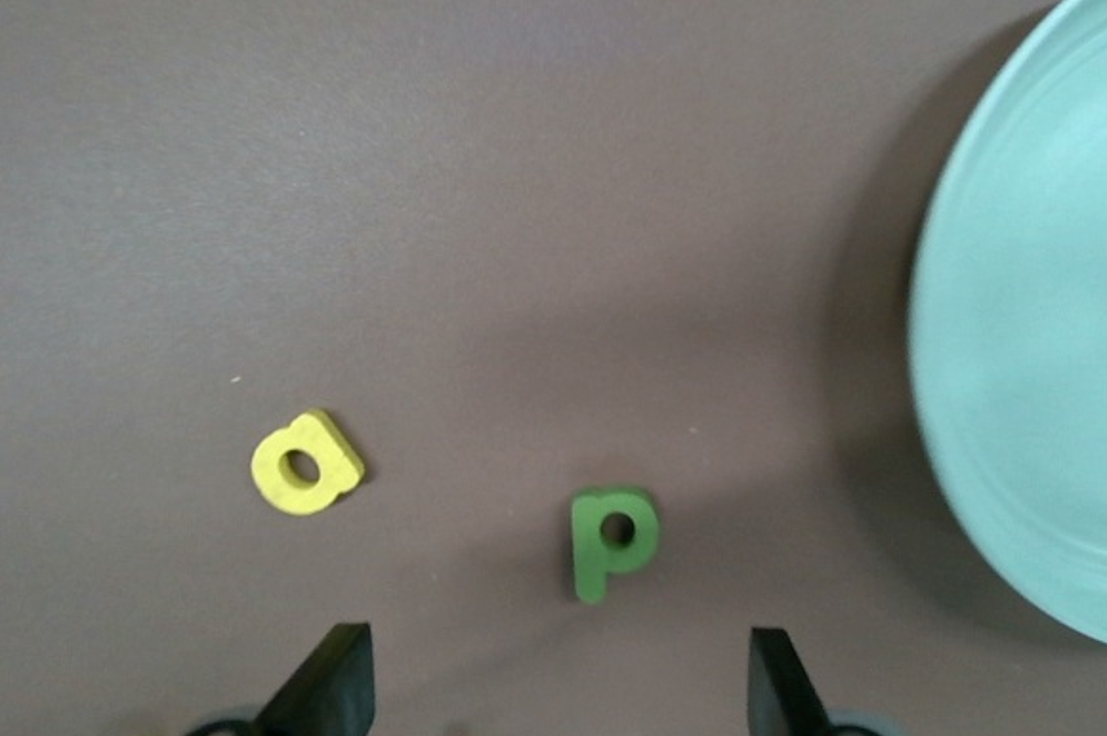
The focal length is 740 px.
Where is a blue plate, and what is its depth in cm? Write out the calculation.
Pixel: (1065, 342)
Endpoints: (1065, 0), (1065, 622)
Size in pixels = 622 - 0 = 622 px
Actual size ≈ 15.8 cm
Distance = focal length * actual size / size in pixels = 740 * 15.8 / 622 = 18.8 cm
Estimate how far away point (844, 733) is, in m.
0.110
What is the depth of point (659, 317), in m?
0.204
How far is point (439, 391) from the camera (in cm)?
20.5
